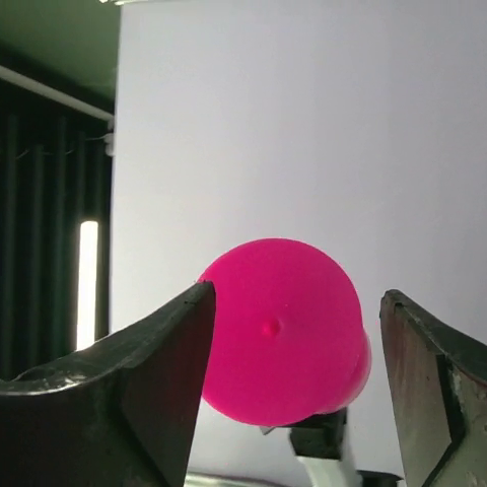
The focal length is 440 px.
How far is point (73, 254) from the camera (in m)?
2.119
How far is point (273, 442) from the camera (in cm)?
90.0
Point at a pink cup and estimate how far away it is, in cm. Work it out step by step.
Location: (288, 367)
Endpoints: (282, 239), (288, 423)
Size in pixels = sqrt((288 - 282)**2 + (423 - 239)**2) = 184 px
True size ~ 7.4 cm
Depth = focal length * true size / size in pixels = 440 * 7.4 / 184 = 17.7 cm
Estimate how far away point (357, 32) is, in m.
0.835
